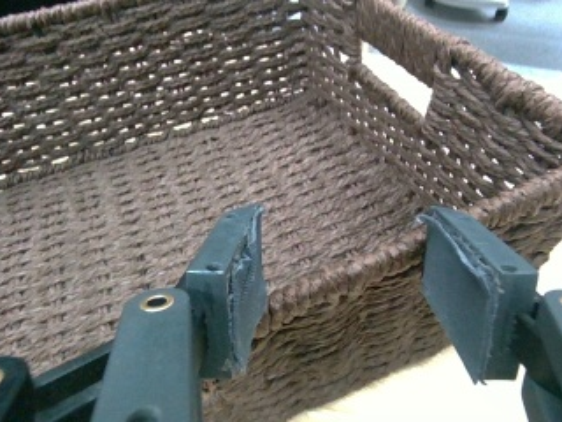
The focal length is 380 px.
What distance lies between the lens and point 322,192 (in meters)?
0.270

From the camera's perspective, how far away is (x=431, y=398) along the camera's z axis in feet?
0.607

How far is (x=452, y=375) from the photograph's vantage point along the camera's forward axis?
190 millimetres

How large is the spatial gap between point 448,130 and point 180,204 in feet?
0.612

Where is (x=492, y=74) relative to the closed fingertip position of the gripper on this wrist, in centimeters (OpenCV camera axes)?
(9.2, -7.7, 7.8)

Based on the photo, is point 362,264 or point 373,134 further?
point 373,134

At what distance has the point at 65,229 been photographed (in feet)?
0.913

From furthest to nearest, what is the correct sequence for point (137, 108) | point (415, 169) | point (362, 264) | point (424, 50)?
1. point (137, 108)
2. point (415, 169)
3. point (424, 50)
4. point (362, 264)

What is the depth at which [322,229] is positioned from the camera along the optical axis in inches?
9.89

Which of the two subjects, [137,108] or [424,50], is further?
[137,108]

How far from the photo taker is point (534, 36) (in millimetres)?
1444

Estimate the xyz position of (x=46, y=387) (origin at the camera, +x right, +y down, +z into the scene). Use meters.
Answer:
(-0.037, 0.028, 0.064)

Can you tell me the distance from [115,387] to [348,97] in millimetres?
277

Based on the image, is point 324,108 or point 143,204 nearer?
point 143,204

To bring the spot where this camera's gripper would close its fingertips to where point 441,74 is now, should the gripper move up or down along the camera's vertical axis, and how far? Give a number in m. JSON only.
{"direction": "up", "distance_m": 0.085}

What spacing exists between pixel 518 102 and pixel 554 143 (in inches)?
1.07

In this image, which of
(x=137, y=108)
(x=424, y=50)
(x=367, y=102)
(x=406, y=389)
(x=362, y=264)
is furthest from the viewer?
(x=137, y=108)

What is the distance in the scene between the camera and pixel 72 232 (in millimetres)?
276

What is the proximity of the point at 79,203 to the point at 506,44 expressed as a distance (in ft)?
5.478

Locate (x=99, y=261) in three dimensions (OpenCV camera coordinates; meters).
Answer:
(-0.118, 0.033, 0.259)

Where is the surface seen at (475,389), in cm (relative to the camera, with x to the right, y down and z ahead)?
(9.8, 9.0, 18.4)

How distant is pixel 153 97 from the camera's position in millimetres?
307

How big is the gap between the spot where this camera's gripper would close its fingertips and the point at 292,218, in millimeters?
149

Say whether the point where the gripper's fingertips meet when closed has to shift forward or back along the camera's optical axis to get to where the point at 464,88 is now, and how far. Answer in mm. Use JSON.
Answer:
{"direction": "forward", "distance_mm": 93}

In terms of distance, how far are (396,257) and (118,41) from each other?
0.860 feet

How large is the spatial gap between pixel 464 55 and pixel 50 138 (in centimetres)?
29.4

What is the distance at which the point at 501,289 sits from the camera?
0.070 meters
